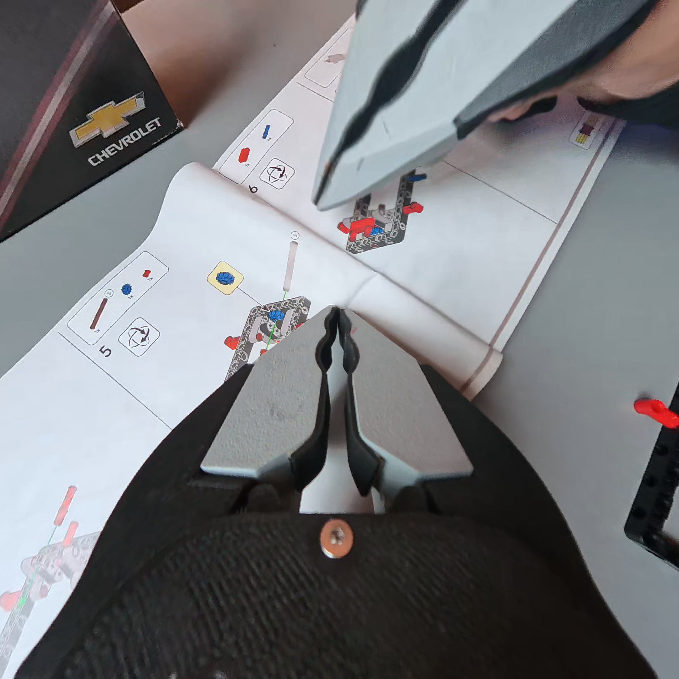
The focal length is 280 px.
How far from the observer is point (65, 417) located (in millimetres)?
133

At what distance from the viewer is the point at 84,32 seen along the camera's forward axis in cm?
12.4

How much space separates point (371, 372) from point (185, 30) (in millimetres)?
276

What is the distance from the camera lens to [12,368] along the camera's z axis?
0.136 meters

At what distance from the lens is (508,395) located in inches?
5.72

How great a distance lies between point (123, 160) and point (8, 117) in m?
0.046

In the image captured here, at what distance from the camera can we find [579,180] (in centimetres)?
17.2

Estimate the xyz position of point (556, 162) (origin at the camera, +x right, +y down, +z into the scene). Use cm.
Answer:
(13.3, -10.8, 17.4)

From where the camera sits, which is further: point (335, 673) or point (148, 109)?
point (148, 109)

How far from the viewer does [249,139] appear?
171mm

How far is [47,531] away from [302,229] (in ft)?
0.599

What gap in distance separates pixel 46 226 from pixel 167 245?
74 mm

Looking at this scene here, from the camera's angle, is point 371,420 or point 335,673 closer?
point 335,673

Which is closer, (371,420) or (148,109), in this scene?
(371,420)

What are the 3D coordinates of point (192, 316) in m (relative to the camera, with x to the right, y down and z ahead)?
(-0.074, -0.012, 0.143)

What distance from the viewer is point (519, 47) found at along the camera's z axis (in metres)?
0.086

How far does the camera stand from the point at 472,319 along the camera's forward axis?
150 mm
